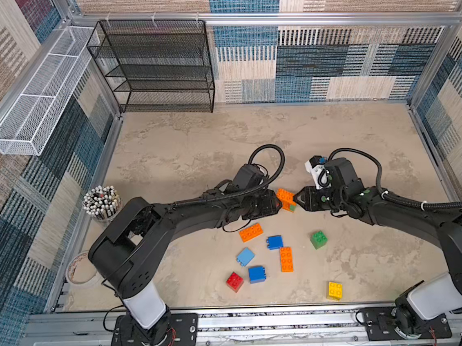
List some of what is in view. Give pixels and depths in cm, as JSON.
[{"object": "orange lego brick upright", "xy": [286, 262], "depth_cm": 84.9}, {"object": "yellow lego brick", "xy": [335, 291], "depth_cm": 77.2}, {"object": "dark green lego brick", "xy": [319, 239], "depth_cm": 85.8}, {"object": "black wire mesh shelf", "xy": [149, 65], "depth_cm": 112.0}, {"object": "white wire mesh basket", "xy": [32, 119], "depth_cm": 73.2}, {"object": "blue lego brick", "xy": [275, 242], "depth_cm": 89.5}]
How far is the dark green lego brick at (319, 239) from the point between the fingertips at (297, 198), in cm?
12.7
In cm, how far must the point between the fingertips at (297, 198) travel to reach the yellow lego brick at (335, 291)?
26.0
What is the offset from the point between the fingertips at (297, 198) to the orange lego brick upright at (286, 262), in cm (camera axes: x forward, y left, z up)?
-6.2, 4.0, -16.3
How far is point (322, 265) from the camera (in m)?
0.851
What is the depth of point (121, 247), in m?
0.485
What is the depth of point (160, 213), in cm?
51.4
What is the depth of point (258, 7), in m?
0.959
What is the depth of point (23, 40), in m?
0.777
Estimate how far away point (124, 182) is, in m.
1.027
